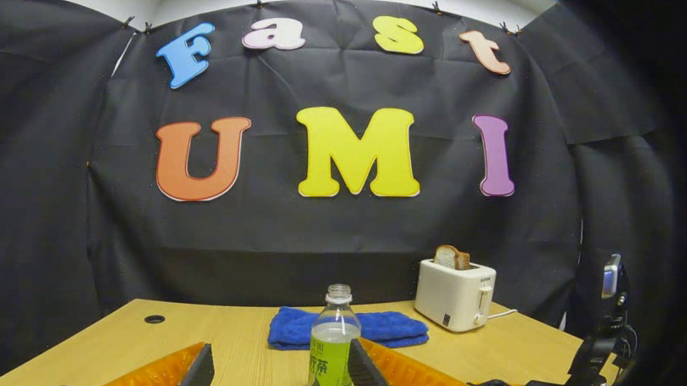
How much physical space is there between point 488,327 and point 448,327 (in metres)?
0.120

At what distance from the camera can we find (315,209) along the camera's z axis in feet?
2.199

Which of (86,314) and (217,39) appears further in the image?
(217,39)

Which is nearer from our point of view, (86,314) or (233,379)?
(233,379)

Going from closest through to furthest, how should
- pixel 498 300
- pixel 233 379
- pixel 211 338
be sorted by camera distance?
pixel 233 379 → pixel 211 338 → pixel 498 300

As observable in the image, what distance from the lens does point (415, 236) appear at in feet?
2.346

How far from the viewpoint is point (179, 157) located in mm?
644

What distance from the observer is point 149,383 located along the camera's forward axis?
0.063 m

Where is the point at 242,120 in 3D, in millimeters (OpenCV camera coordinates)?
(-263, -234, 687)

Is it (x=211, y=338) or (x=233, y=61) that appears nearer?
(x=211, y=338)

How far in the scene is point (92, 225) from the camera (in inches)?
21.09

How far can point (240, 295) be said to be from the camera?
24.00 inches

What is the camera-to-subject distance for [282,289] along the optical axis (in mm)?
631

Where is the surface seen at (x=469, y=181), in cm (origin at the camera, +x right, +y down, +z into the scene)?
(38.3, -5.4, 76.1)

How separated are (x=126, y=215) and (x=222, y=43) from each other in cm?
71.0

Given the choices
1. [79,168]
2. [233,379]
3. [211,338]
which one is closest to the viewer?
[233,379]

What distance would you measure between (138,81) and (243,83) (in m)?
0.405

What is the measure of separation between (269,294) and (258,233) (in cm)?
18.3

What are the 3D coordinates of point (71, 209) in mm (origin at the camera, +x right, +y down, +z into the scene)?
(-747, 14, 475)

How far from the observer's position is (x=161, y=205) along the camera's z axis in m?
0.610

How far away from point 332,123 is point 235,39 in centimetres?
49.7

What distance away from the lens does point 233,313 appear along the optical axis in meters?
0.553

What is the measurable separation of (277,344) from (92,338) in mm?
387
